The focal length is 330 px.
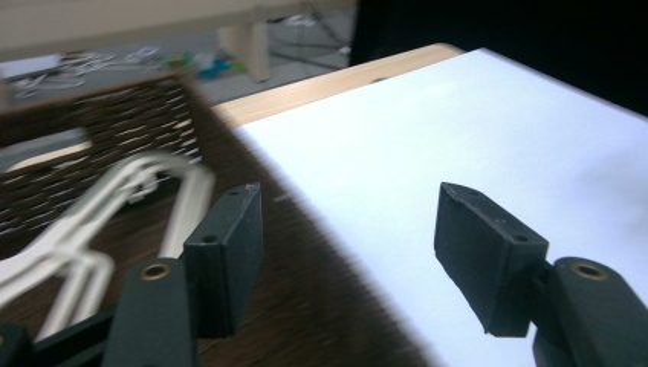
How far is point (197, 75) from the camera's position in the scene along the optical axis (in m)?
1.92

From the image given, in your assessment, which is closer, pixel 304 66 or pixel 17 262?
pixel 17 262

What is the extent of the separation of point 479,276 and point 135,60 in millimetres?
2347

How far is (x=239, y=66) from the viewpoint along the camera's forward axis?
2.02 meters

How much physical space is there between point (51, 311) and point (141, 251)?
7.2 cm

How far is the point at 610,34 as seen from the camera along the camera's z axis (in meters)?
0.85

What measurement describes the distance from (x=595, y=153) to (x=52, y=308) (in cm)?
62.4

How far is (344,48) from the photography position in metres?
2.21

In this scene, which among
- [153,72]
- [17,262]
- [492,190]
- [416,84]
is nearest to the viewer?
[17,262]

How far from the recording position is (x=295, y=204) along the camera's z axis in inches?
7.23

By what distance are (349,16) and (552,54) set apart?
5.086ft

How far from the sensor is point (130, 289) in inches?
2.43

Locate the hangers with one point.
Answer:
(115, 199)

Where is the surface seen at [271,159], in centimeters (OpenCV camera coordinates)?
(-6.3, -2.8, 39.7)

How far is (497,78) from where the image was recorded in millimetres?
593

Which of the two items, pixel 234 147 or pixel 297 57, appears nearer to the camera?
pixel 234 147

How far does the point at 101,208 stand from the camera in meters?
0.26

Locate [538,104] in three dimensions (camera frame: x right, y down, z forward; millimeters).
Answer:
(349, -128, 535)

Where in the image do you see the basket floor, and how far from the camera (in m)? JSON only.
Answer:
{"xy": [306, 306], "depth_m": 0.247}
